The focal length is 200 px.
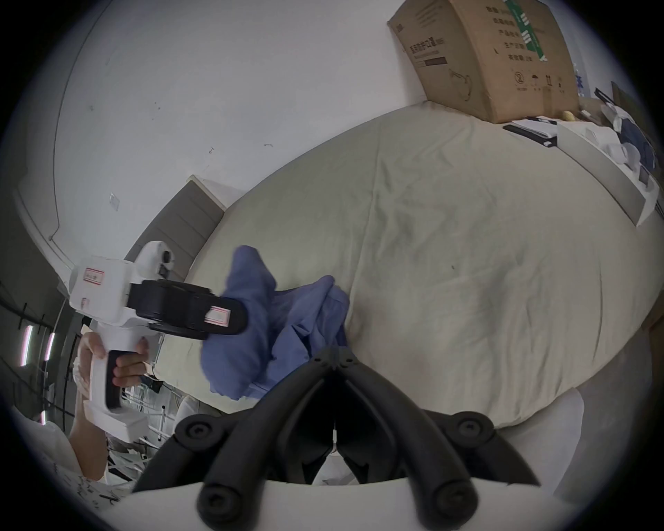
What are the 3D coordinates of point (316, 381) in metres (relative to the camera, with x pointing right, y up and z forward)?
(-0.006, -0.045, 0.069)

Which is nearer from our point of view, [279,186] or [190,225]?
[279,186]

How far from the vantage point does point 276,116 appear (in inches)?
33.52

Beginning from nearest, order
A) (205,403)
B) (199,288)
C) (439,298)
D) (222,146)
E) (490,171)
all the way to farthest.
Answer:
(199,288) → (439,298) → (490,171) → (205,403) → (222,146)

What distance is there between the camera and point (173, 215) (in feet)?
2.930

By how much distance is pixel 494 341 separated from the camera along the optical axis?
145 mm

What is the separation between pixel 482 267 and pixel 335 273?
0.213 metres

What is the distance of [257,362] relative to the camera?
180 millimetres

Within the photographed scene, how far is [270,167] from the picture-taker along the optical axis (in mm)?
1098

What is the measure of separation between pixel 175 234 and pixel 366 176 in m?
1.072

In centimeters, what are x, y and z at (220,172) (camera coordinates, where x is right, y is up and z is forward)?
(-75.7, 63.3, 110.2)

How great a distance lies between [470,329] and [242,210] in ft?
3.360

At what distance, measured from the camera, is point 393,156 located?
1.489 feet

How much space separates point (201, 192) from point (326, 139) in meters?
0.920

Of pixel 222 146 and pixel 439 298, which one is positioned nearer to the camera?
pixel 439 298

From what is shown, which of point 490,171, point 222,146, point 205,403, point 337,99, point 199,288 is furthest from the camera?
point 222,146

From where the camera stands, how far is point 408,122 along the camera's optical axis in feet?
1.882

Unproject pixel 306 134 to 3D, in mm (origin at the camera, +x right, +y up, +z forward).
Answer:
(-141, 736, 941)

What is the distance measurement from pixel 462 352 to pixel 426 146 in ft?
1.585

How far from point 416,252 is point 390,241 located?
0.160 feet

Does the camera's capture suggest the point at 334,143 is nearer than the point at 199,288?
No

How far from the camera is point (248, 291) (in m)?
0.200

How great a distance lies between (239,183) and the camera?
117.4 cm
